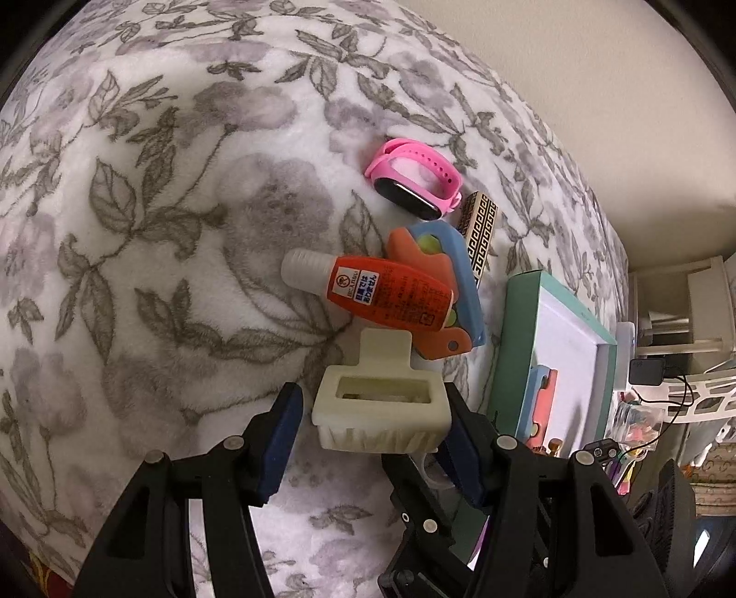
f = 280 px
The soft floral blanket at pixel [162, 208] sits 102 mm from the camera.
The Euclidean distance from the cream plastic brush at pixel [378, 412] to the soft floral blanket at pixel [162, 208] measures 133 mm.
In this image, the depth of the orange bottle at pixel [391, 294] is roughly 114 mm.
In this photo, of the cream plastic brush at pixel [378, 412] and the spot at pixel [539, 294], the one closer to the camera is the cream plastic brush at pixel [378, 412].
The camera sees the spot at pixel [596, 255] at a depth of 301 mm.
